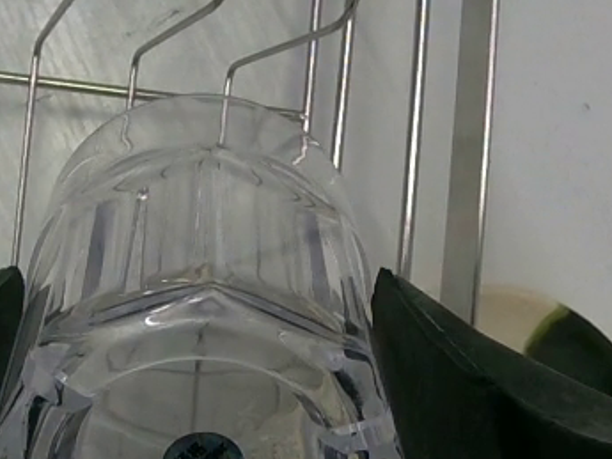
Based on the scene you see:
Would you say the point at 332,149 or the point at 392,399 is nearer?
the point at 392,399

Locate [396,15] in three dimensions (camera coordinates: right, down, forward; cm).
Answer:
(3.4, -8.1, 26.5)

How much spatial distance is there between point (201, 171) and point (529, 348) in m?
0.177

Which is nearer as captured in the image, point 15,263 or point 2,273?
point 2,273

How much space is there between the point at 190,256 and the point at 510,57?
19.6 cm

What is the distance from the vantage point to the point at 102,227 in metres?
0.134

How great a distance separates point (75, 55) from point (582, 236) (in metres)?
0.207

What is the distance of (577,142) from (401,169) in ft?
0.251

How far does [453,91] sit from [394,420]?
17.2cm

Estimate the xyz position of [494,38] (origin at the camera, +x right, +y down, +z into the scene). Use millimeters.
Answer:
(72, -74, 276)

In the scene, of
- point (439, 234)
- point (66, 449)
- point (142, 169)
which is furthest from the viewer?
point (439, 234)

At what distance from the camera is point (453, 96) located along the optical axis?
272mm

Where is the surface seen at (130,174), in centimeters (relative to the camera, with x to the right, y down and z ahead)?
(-3.7, -1.1, 14.2)

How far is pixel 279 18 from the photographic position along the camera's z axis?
251 mm

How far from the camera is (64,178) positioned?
226 mm

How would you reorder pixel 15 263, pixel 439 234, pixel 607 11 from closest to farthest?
pixel 15 263, pixel 439 234, pixel 607 11

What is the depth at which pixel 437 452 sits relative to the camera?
105 millimetres

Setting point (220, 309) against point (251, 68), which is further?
point (251, 68)

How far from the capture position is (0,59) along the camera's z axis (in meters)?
0.222

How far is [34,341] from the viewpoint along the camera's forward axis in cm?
12.1

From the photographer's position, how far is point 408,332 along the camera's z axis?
120 millimetres

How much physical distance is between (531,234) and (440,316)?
17.9cm

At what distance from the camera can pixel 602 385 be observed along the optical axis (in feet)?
0.910
